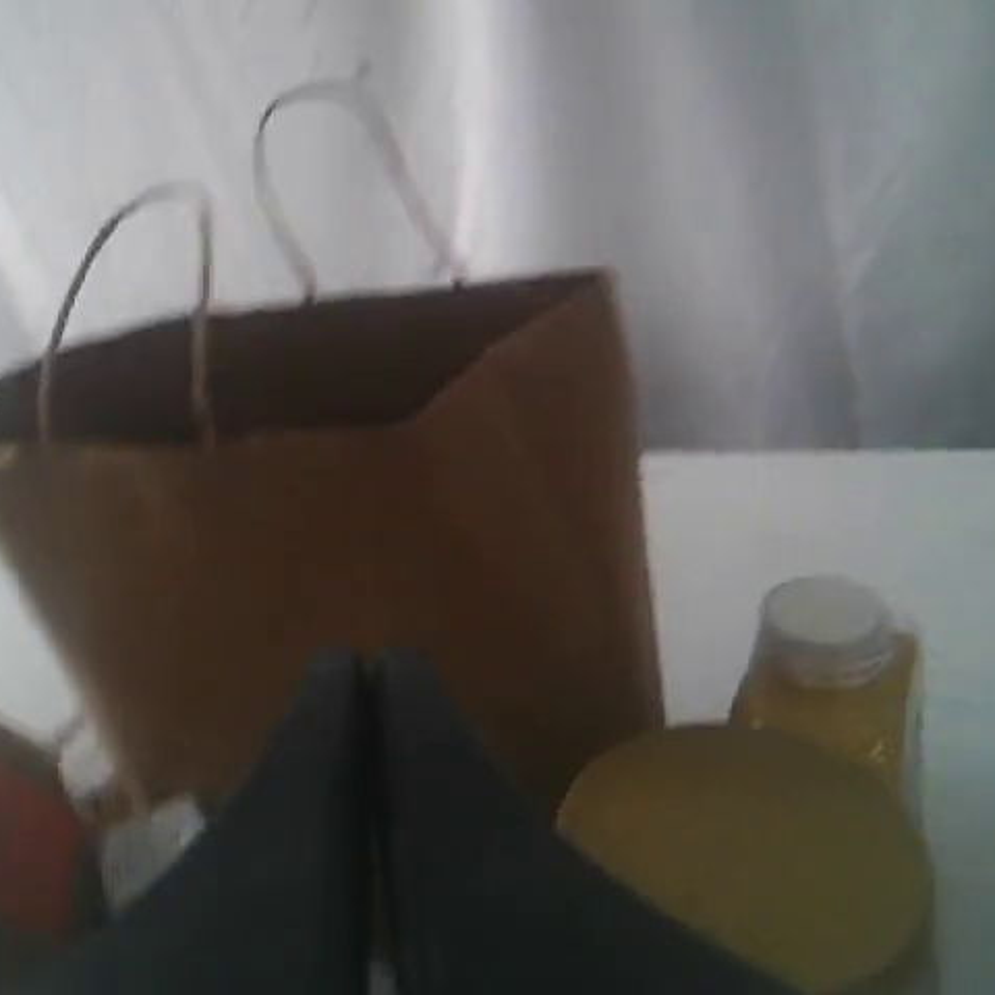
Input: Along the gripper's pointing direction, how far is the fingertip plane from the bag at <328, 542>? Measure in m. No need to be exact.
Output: 0.21m
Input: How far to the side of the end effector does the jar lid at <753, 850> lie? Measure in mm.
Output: right by 109mm
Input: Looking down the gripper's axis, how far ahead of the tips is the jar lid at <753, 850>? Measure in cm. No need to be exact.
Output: 12cm
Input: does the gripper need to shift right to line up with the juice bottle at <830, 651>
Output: yes
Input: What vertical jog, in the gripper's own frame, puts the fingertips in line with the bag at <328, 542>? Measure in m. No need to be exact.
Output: down by 0.08m
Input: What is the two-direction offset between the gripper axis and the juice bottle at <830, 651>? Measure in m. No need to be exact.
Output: right by 0.16m, then down by 0.11m
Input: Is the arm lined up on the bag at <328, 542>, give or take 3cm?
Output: no
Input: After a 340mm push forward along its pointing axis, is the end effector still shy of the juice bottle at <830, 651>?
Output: no
